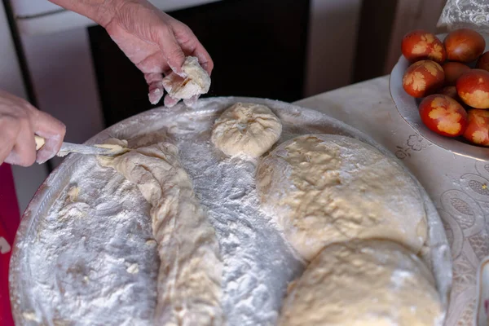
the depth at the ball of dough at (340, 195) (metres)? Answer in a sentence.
The estimated depth of the ball of dough at (340, 195) from the camera is 0.724 metres.
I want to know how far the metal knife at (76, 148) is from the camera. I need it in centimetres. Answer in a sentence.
The distance from the camera to the metal knife at (76, 148) is 78.0 centimetres.
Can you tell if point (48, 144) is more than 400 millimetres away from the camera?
yes
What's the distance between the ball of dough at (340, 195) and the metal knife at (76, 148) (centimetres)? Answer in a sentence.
A string stretched from the ball of dough at (340, 195) to the metal knife at (76, 148) would measure 32.0 centimetres.
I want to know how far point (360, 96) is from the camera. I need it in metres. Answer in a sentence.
Point (360, 96) sits 0.960 metres from the camera.
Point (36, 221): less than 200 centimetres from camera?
yes
